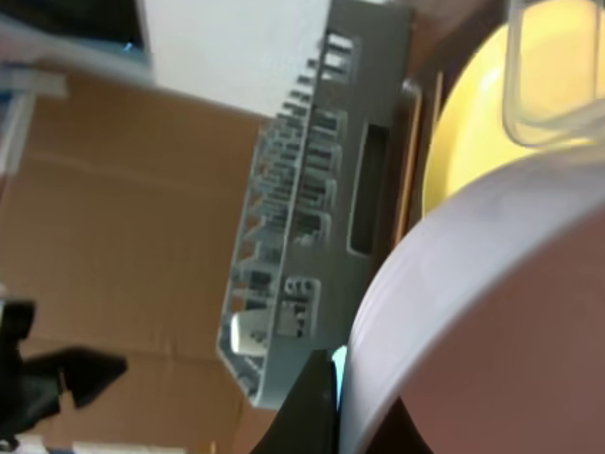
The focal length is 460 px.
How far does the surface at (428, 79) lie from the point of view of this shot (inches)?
18 in
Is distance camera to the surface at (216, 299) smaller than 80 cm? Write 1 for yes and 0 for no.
0
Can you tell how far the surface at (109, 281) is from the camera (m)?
1.07 m
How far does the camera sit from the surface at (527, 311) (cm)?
11 cm
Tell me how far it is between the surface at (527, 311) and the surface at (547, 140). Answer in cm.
6 cm
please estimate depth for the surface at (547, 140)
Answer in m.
0.14 m
